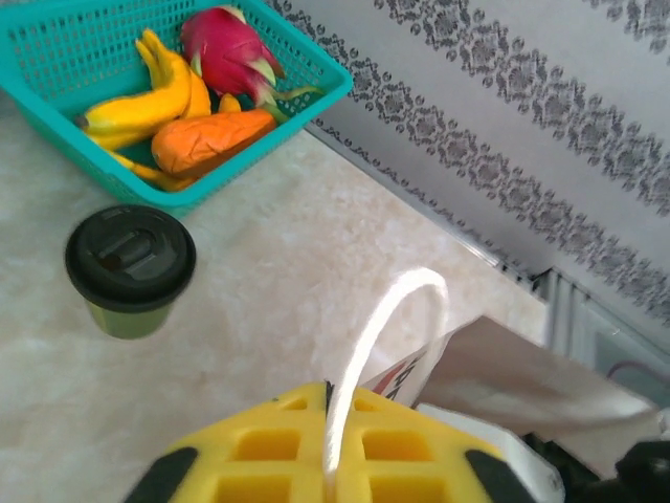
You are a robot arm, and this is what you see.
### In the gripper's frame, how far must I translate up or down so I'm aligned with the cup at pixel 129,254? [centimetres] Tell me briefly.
Go 5.5 centimetres down.

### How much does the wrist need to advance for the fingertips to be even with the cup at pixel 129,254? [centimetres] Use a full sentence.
The fingertips would draw even with the cup at pixel 129,254 after a forward move of 19.1 centimetres.

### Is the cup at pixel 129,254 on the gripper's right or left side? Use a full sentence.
Relative to my fingers, the cup at pixel 129,254 is on my left.

